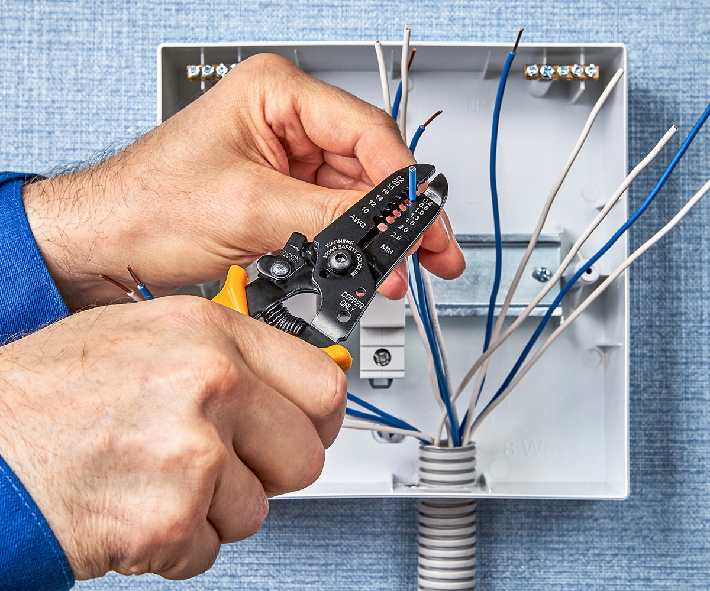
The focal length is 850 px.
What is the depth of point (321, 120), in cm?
31.6
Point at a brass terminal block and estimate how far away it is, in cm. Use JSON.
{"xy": [561, 71], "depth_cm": 37.0}
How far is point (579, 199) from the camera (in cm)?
38.3
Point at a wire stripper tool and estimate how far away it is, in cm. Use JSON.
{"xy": [340, 262], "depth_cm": 28.0}
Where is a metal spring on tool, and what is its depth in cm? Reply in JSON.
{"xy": [283, 319], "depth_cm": 27.8}
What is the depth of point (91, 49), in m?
0.41
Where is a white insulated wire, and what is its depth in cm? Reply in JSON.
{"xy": [546, 212], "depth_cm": 34.8}
